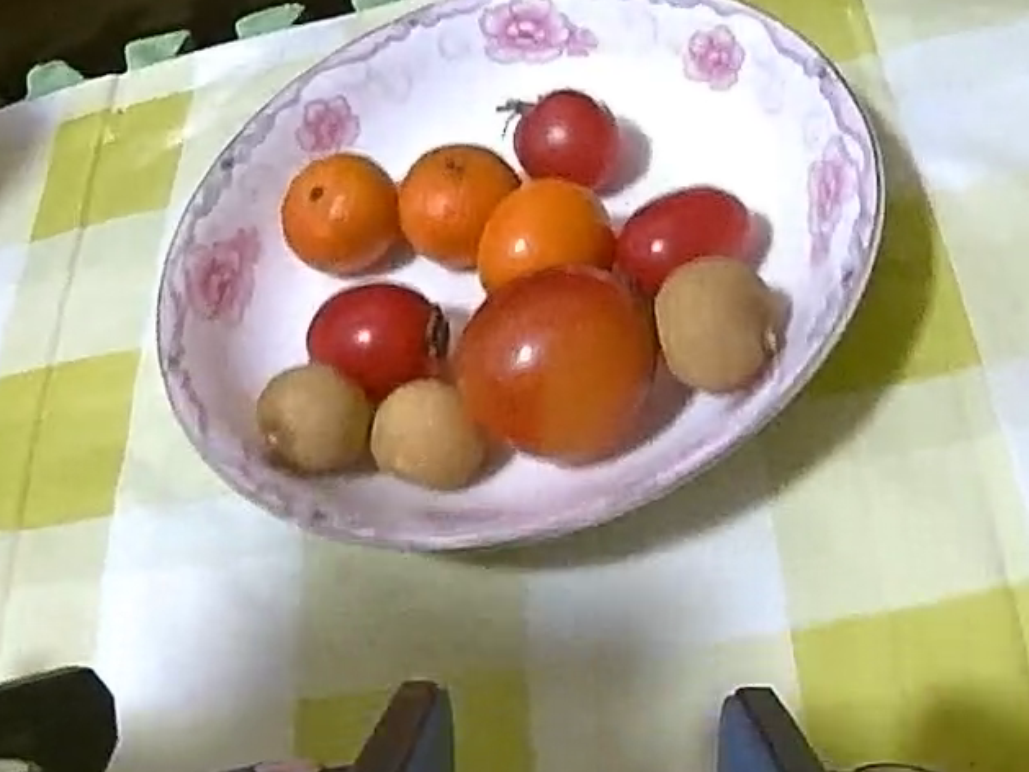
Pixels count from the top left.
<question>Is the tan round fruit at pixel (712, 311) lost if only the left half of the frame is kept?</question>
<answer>yes</answer>
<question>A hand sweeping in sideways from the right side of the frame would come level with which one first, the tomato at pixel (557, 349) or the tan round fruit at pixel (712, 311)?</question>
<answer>the tan round fruit</answer>
